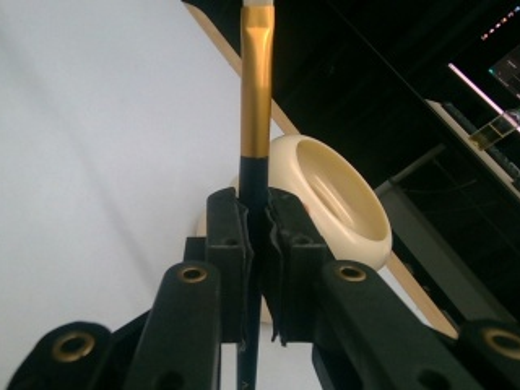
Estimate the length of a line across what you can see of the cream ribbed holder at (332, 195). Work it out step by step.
Physical size ≈ 9.7 cm
Edges: (276, 138), (388, 258)
Size in the image = √((388 − 276)² + (258 − 138)²) = 164 px
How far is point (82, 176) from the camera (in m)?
0.233
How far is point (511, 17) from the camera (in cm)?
130.8
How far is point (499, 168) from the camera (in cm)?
119.8
